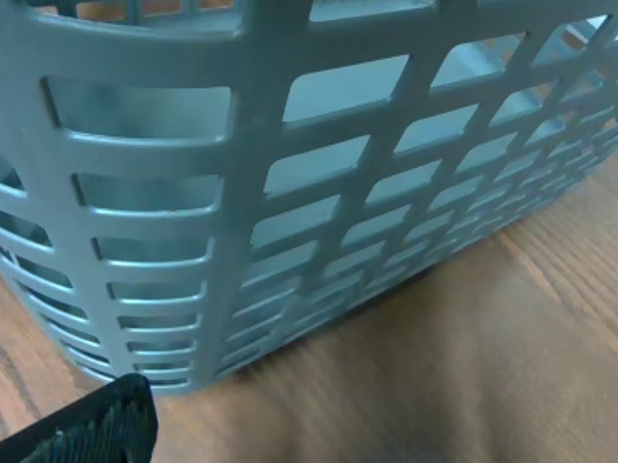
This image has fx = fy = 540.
Need depth of the brown wooden table at (528, 398) from the camera.
(A) 30 cm (B) 18 cm
Answer:
A
The point at (380, 438) is how far from the camera?
(A) 13 cm (B) 6 cm (C) 59 cm (D) 27 cm
Answer:
D
Estimate the distance that separates the point at (247, 27) and the brown wooden table at (528, 398).
(A) 29 cm (B) 14 cm (C) 6 cm (D) 61 cm
Answer:
A
Which has the lower depth value, the point at (575, 302) or the point at (315, 453)?
(A) the point at (315, 453) (B) the point at (575, 302)
Answer:
A
